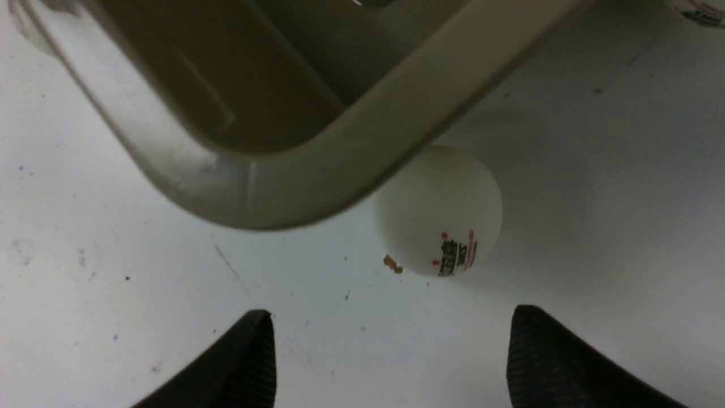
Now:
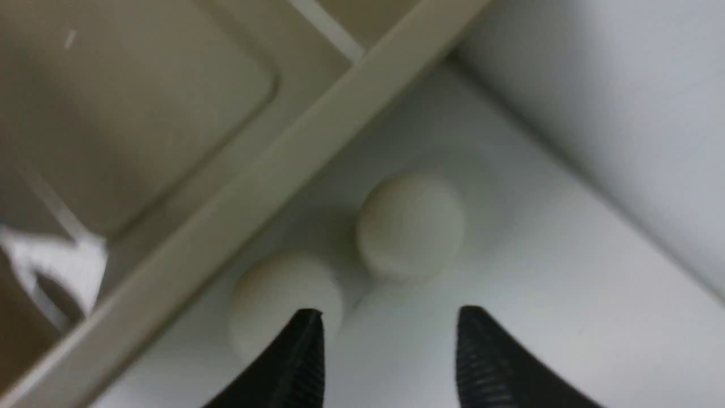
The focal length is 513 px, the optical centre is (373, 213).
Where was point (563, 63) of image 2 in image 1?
out of view
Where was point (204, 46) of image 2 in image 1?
out of view
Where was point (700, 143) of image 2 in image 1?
out of view
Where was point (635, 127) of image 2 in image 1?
out of view
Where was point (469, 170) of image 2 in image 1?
out of view
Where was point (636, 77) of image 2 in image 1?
out of view
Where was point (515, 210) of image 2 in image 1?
out of view
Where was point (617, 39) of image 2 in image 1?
out of view
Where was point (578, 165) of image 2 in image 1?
out of view
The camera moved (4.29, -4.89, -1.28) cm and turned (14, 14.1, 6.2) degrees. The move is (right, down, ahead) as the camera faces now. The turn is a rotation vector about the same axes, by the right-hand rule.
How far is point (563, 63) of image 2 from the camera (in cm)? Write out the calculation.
Match in image 1: out of view, so can't triangulate
Depth ≈ 19.0 cm
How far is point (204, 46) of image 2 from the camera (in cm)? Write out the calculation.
Match in image 1: out of view, so can't triangulate
Depth ≈ 23.1 cm
